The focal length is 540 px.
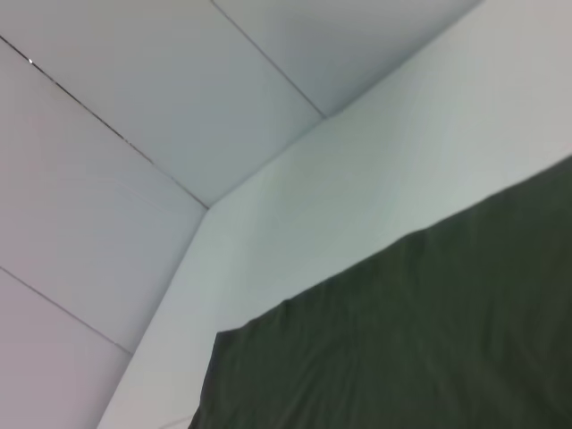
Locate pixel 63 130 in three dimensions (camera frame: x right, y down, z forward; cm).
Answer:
(-44.4, -16.9, 106.7)

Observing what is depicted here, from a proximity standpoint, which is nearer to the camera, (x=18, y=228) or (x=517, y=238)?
(x=517, y=238)

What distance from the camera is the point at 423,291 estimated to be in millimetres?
479

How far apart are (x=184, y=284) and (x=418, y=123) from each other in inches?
21.59

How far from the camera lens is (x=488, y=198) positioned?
0.50 metres

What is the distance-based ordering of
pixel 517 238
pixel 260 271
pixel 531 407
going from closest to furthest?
1. pixel 531 407
2. pixel 517 238
3. pixel 260 271

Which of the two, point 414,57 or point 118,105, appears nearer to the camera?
point 414,57

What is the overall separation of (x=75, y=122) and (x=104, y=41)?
0.627 ft

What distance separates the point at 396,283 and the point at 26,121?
2.684 ft

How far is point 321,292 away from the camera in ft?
2.01

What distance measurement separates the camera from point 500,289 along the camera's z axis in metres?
0.41

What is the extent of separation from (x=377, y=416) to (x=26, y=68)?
96.8 cm

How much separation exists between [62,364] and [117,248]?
0.782 ft

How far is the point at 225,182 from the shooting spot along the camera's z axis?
46.07 inches

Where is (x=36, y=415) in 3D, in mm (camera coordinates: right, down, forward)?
(-402, 313, 861)

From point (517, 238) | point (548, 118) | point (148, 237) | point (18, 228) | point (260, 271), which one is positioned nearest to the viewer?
point (517, 238)

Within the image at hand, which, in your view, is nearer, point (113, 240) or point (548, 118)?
point (548, 118)

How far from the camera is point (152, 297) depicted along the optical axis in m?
1.07

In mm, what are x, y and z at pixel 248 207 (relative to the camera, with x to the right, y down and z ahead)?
(-83, -17, 1035)

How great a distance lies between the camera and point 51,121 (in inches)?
41.52

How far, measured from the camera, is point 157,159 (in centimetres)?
116.0

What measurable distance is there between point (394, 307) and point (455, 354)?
3.82 inches

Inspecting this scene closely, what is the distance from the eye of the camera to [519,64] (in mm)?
611
